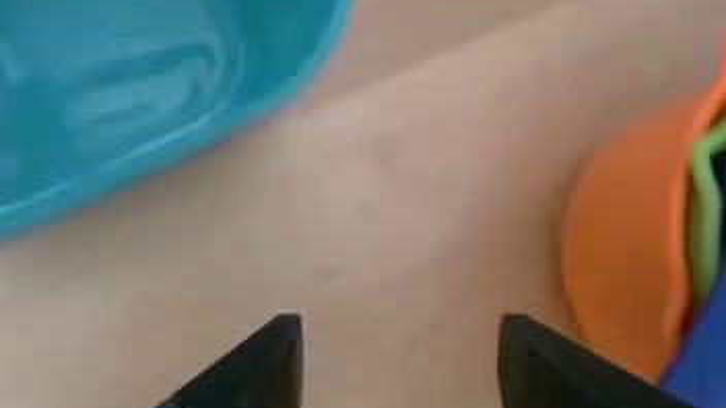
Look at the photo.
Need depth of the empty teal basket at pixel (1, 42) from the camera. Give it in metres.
The range from the camera to the empty teal basket at pixel (1, 42) is 0.149 m.
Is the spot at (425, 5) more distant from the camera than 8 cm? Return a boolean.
true
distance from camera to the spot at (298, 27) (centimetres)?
The spot at (298, 27) is at a depth of 14.1 cm.
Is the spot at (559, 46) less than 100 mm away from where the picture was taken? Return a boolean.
false
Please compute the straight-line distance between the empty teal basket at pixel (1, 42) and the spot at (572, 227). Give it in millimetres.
Measured in 3D, the distance from the empty teal basket at pixel (1, 42) to the spot at (572, 227) is 144 mm.
